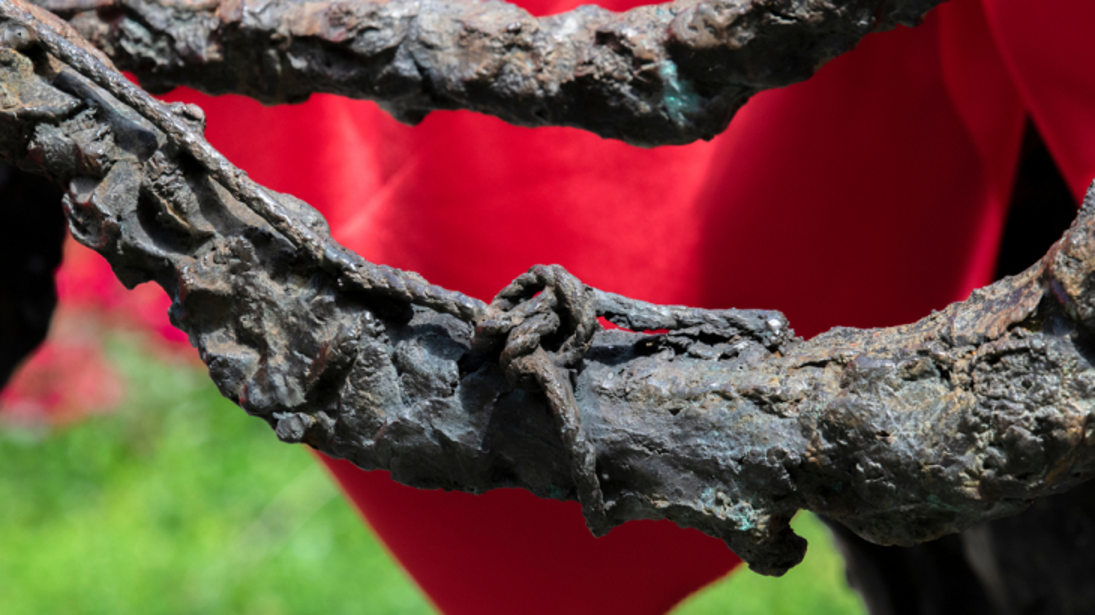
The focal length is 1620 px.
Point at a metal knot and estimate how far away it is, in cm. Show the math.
Pixel: (545, 362)
Opposite edges: (524, 275), (599, 533)
Apparent size = √((599 - 524)² + (533 - 275)²) = 269 px
Physical size ≈ 10.5 cm
Depth = focal length × physical size / apparent size = 1620 × 10.5 / 269 = 63.2 cm
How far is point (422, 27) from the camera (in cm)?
80.0
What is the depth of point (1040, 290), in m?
0.575
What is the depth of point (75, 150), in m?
0.705
